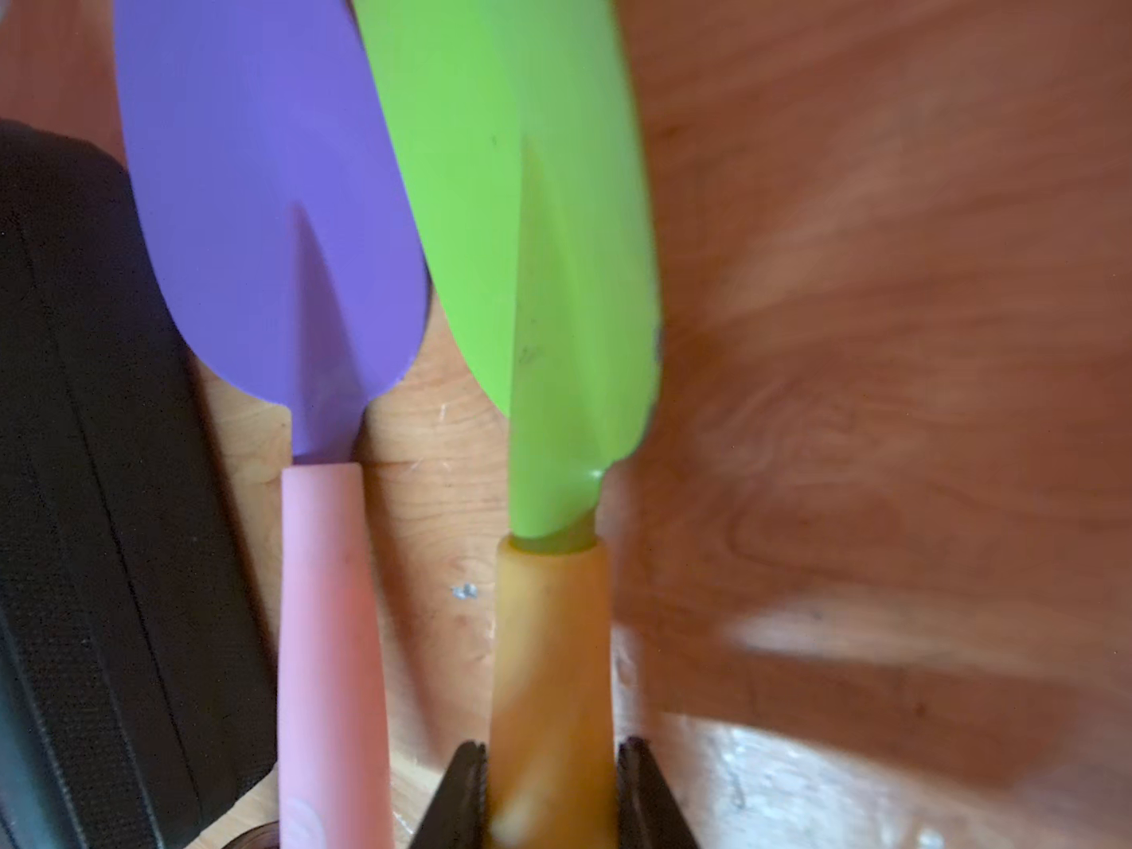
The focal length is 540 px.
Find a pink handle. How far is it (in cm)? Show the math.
Location: (326, 662)
Edges: (278, 710), (385, 707)
Size in pixels = √((385 - 278)² + (710 - 707)²) = 107 px
True size ≈ 2.4 cm
Distance = focal length × true size / size in pixels = 540 × 2.4 / 107 = 12.1 cm
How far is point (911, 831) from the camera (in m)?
0.08
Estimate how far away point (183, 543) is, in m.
0.16
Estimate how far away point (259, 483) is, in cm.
16.0
